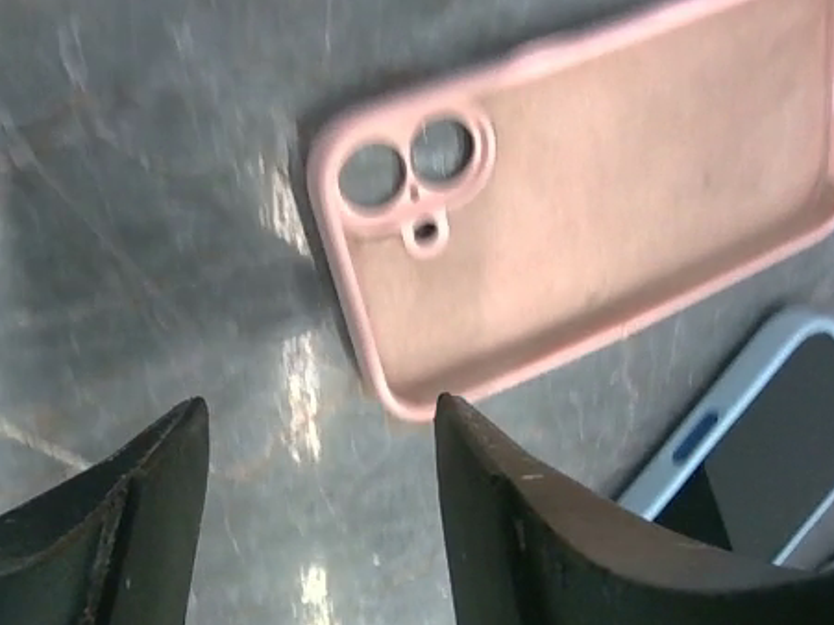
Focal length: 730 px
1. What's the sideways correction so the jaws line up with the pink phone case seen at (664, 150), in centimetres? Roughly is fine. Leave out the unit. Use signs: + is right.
9
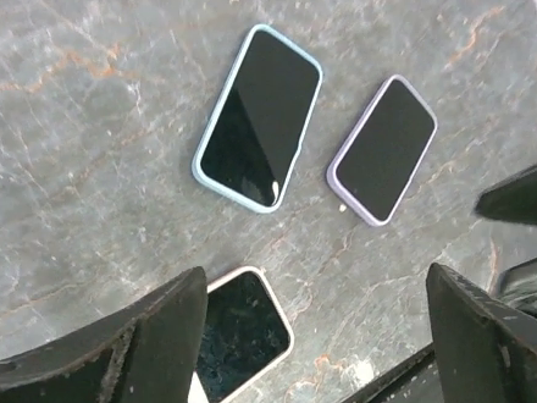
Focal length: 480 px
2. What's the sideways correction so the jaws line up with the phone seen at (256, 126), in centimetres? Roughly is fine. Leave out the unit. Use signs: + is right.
-5
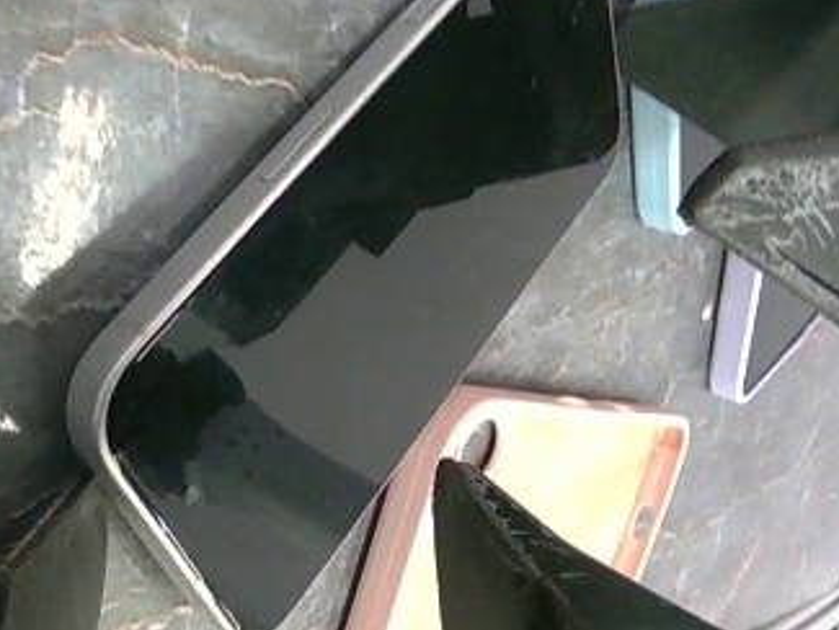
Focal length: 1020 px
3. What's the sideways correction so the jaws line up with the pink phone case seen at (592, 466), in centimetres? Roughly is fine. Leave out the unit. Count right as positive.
9
